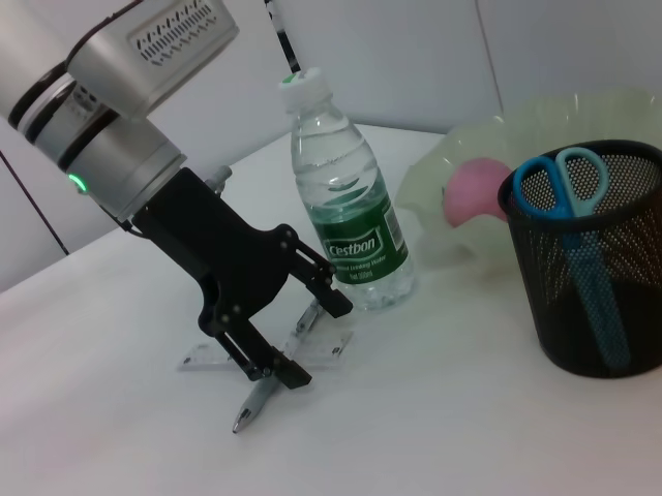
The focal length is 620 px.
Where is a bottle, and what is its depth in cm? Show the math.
Position in the image: (350, 206)
Edges: (295, 74), (389, 303)
Apparent size = sqrt((389 - 295)**2 + (303 - 74)**2) = 248 px
Physical size ~ 17.9 cm
Distance from the camera = focal length * physical size / apparent size = 620 * 17.9 / 248 = 44.8 cm
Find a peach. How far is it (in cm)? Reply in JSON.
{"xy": [476, 189], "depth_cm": 46.6}
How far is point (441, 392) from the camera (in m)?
0.373
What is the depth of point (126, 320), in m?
0.601
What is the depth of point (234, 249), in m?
0.360
